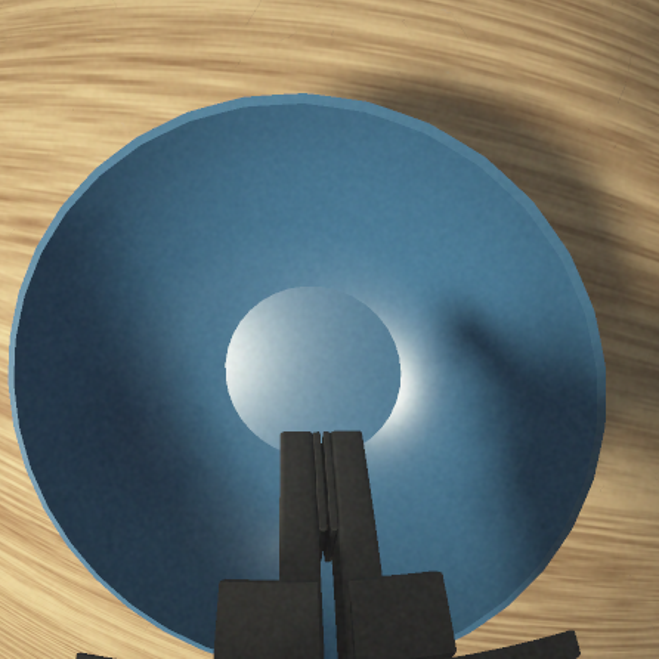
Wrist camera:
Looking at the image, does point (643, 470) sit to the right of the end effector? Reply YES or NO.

YES

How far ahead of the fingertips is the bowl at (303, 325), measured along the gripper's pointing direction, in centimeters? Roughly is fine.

The bowl at (303, 325): 9 centimeters.

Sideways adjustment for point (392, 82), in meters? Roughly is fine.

My estimate is 0.04 meters right.

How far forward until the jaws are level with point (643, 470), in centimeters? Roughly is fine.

I'd say 3 centimeters.

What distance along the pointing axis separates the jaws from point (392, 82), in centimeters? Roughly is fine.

Looks like 14 centimeters.

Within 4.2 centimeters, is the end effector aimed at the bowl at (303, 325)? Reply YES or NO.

YES

